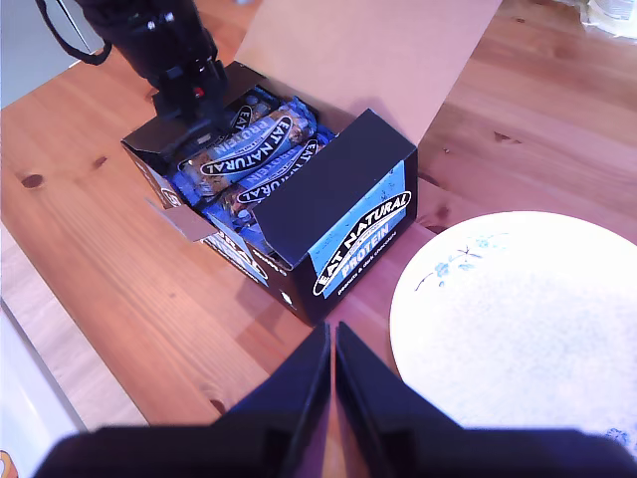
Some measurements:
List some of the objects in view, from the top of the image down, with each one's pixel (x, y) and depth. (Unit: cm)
- blue protein bar: [221, 165]; 39.3 cm
- black cardboard box: [329, 222]; 30.8 cm
- white plate: [515, 320]; 33.3 cm
- white plate: [33, 418]; 34.3 cm

